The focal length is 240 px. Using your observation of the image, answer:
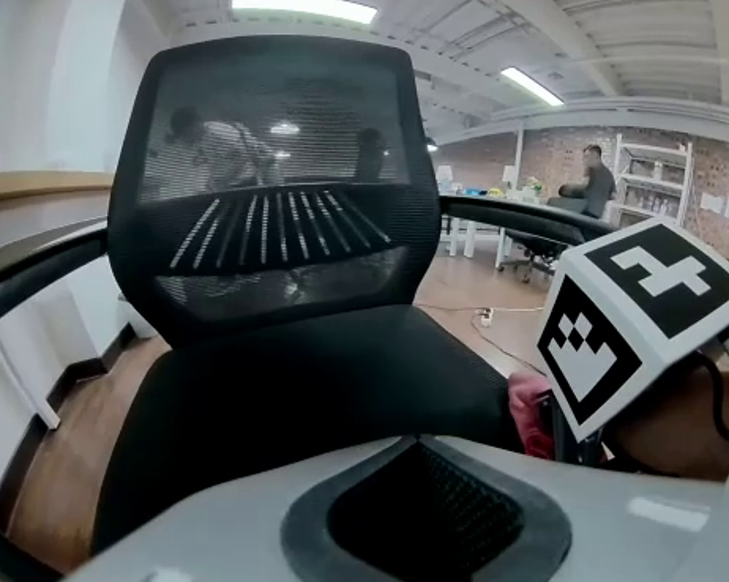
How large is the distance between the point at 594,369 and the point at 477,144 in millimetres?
6049

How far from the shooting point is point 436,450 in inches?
3.18

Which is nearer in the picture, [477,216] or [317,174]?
[477,216]

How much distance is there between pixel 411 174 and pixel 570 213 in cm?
24.8

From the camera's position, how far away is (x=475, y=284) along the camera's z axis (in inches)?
74.75

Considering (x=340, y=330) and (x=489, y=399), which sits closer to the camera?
(x=489, y=399)

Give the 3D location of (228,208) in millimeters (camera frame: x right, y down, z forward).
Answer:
(-192, -116, 320)

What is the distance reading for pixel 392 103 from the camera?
0.361m

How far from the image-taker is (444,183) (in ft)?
9.004

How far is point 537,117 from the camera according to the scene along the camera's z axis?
338.3 centimetres

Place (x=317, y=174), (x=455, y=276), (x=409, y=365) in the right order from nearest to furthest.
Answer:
(x=409, y=365) → (x=317, y=174) → (x=455, y=276)

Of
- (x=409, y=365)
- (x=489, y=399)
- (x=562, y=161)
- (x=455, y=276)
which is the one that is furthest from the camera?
(x=562, y=161)

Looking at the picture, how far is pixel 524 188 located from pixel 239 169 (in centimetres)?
309.3

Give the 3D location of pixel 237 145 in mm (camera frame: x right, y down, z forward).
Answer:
(-187, -209, 314)

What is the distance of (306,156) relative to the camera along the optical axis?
341 millimetres

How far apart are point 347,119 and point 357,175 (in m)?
0.099

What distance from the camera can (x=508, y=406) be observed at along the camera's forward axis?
0.216 metres

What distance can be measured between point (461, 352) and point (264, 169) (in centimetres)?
38.9

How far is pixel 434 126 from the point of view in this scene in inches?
179.80

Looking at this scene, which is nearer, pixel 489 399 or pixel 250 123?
pixel 489 399

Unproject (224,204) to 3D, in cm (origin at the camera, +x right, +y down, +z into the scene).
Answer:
(-19.6, -12.2, 31.7)

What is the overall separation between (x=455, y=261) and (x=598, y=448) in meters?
2.770

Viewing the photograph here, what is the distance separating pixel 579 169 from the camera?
9.493 feet
